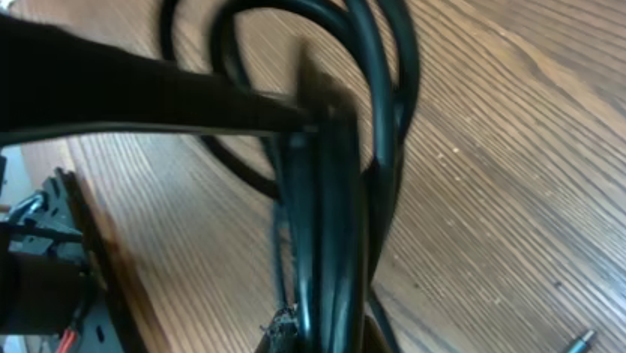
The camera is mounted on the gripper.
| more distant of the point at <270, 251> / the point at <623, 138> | The point at <270, 251>. |
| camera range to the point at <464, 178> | 0.310 m. |
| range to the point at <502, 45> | 0.322 m. |
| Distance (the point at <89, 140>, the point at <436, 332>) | 0.425 m. |
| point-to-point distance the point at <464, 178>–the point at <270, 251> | 0.154 m. |
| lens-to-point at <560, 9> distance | 0.308 m. |
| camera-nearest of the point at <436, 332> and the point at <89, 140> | The point at <436, 332>. |
